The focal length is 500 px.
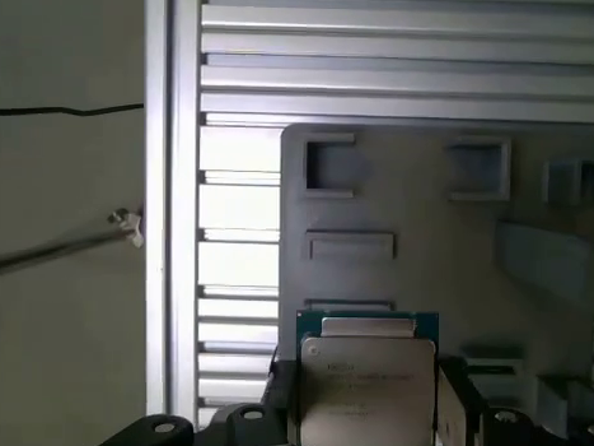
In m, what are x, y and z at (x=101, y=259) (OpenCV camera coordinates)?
(-0.462, 0.086, 1.217)

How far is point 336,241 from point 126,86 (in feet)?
3.328

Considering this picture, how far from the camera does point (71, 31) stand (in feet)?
3.915

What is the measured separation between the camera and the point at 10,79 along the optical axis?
1211 mm

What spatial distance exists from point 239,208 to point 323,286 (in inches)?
3.08

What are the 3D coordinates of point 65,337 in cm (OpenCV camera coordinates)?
(-55.6, 27.4, 123.8)

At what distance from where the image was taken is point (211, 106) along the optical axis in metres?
0.345

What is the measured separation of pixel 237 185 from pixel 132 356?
101.0 centimetres

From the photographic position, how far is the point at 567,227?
0.329 m

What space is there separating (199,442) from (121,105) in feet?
3.923

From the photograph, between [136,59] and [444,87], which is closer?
[444,87]

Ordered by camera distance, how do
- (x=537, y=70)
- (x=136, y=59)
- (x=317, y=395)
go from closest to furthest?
(x=317, y=395) → (x=537, y=70) → (x=136, y=59)

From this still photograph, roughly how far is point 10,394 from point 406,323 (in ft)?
4.531

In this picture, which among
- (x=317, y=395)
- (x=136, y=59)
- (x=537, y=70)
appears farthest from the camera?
(x=136, y=59)

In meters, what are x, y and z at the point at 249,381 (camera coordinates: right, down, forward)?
(-0.033, 0.112, 0.357)

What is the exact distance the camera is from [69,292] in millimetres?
1229

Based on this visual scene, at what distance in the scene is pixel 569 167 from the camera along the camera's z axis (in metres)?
0.296

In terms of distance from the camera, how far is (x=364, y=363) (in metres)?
0.155

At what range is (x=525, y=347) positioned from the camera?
13.24 inches

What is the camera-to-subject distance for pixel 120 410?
4.087 ft

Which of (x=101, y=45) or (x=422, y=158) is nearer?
(x=422, y=158)

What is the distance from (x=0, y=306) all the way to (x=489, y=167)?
127.2cm

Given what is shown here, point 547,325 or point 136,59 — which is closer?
point 547,325
